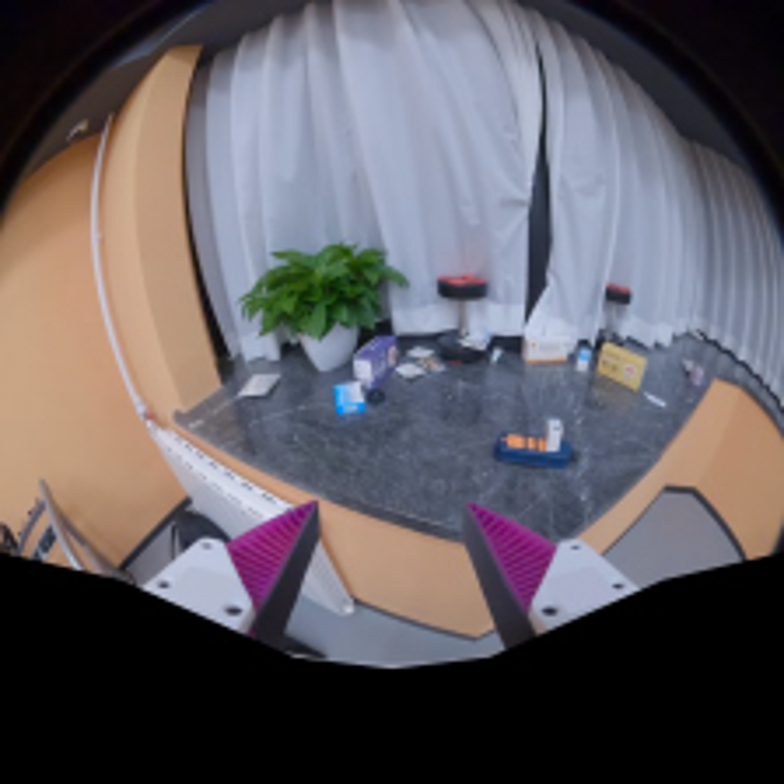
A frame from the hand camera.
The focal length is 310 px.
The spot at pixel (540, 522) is 0 mm above the work surface.
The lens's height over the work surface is 465 mm.
